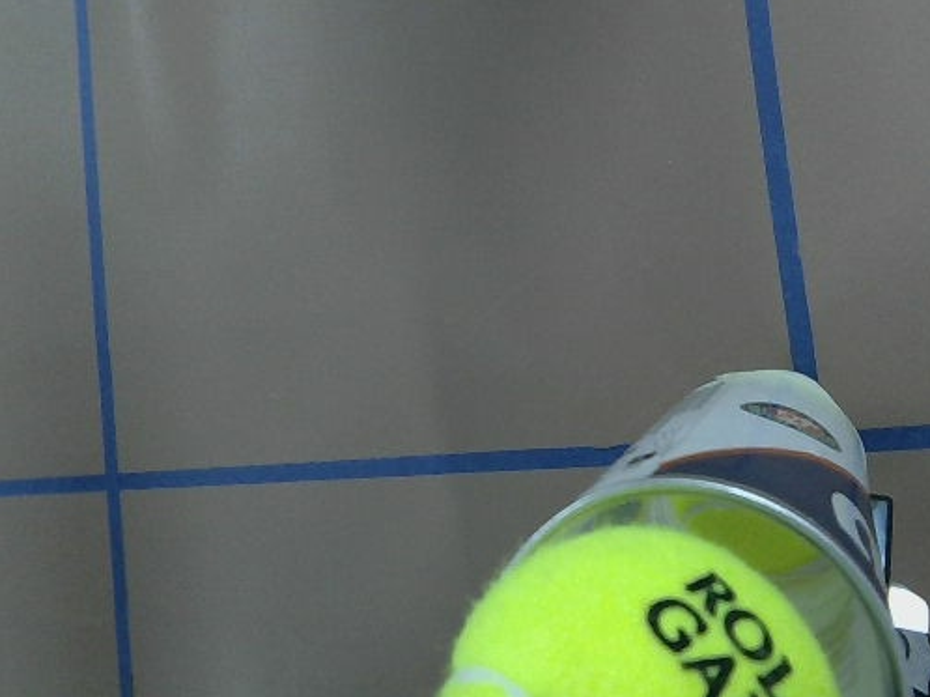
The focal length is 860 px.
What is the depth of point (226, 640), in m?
0.479
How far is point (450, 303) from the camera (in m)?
0.436
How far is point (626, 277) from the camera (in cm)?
40.5
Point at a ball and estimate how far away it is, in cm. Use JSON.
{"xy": [628, 641], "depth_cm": 10.1}
